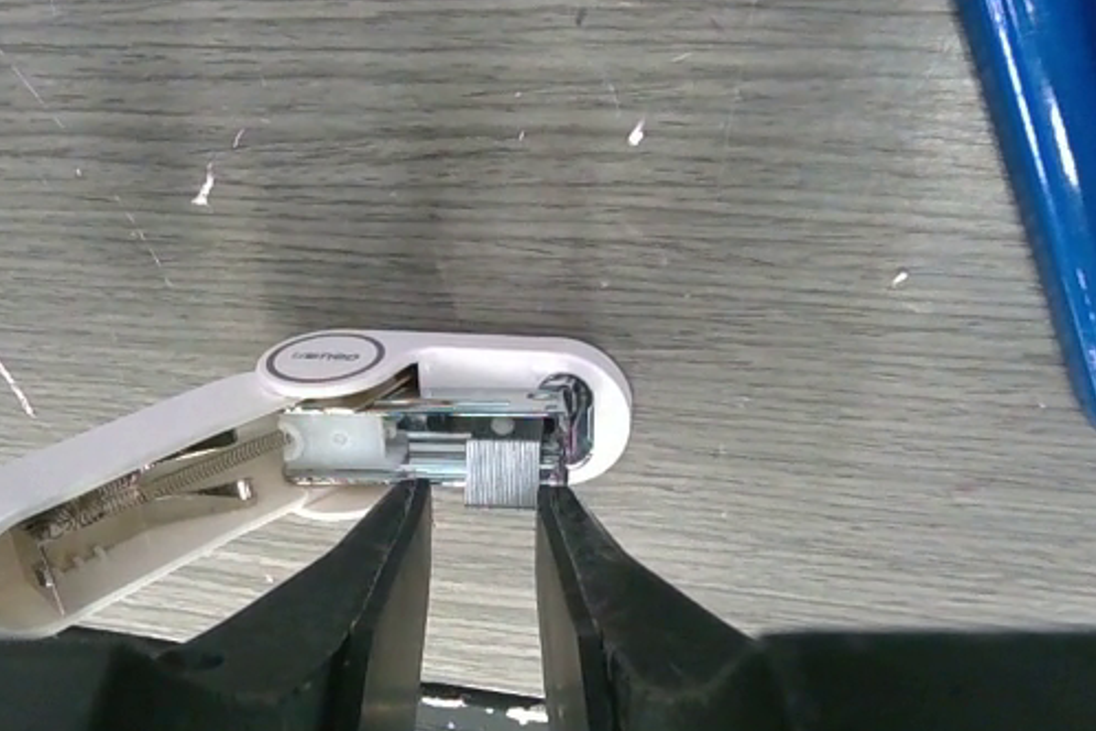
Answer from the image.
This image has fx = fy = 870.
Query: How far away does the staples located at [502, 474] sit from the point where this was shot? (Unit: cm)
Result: 15.6
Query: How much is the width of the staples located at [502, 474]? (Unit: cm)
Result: 1.3
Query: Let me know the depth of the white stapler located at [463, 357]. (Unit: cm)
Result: 15.6
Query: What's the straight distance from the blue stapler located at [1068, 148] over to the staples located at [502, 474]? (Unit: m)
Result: 0.100
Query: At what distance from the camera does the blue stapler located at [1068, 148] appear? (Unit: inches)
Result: 4.8
